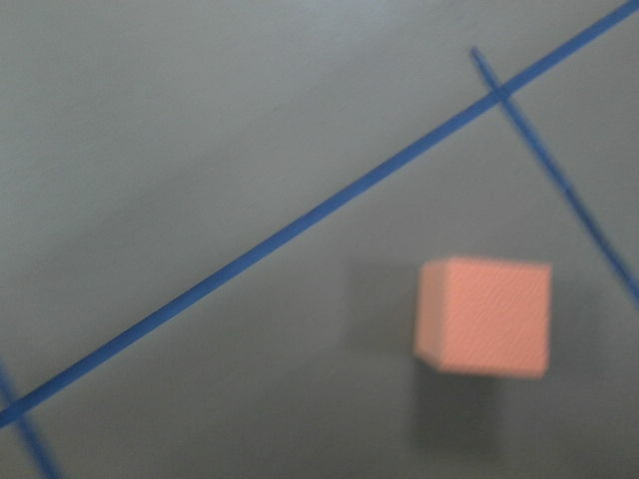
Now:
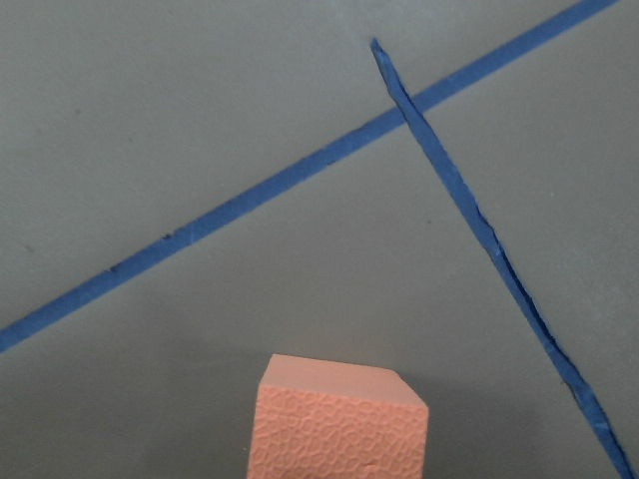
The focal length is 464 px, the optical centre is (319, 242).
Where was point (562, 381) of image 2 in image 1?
[617, 273]
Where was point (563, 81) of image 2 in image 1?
[601, 70]
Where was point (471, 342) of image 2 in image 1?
[554, 250]
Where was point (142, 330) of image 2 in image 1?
[329, 253]
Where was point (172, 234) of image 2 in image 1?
[344, 187]
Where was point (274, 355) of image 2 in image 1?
[426, 261]
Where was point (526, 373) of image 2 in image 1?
[592, 269]
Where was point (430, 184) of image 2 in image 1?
[517, 144]
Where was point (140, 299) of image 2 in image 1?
[326, 232]
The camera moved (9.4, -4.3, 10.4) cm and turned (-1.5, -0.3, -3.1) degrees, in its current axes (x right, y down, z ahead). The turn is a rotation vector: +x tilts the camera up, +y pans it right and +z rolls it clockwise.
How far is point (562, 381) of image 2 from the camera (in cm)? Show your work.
Same point in image 1: (617, 273)
Lens distortion: small
Without the rotation = (617, 273) rotated by (1.5, 0.3, 3.1) degrees = (618, 277)
Parallax in y = 277 - 381 = -104 px
Pixels from centre = 277 - 242 = 35 px
Depth = (focal length * move down - pixels from centre * move ahead) / parallax = (464 * (-4.3) - 35 * 10.4) / (-104) = (-1995.2 - 364) / (-104) = -2359.2 / (-104) = 22.7 cm
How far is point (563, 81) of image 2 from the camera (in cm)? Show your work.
Same point in image 1: (601, 70)
Lens distortion: small
Without the rotation = (601, 70) rotated by (1.5, 0.3, 3.1) degrees = (616, 71)
Parallax in x = 616 - 563 = 53 px
Pixels from centre = 616 - 319 = 297 px
Depth = (focal length * move right - pixels from centre * move ahead) / parallax = (464 * 9.4 - 297 * 10.4) / 53 = (4361.6 - 3088.8) / 53 = 1272.8 / 53 = 24.0 cm
